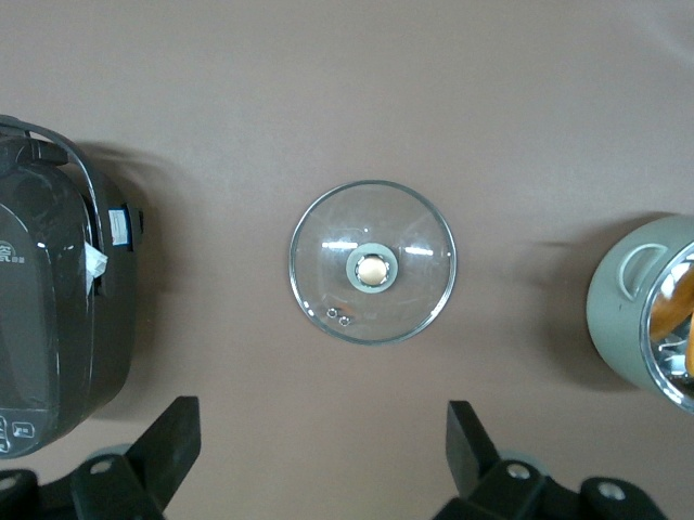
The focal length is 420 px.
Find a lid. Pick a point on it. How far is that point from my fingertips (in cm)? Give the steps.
Where the fingertips would meet: at (324, 423), depth ≈ 16.4 cm
Lid: at (325, 233), depth ≈ 60.8 cm
Ahead = object depth - fingertip depth = 60.8 - 16.4 = 44.4 cm
Right of the fingertips ≈ -2.5 cm
Down from the fingertips ≈ -10.7 cm
Total distance = sqrt(ahead^2 + right^2 + down^2) = sqrt(44.4^2 + (-2.5)^2 + (-10.7)^2) = 45.7 cm
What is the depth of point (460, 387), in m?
0.632
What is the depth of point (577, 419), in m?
0.634
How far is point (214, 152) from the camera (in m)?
0.598
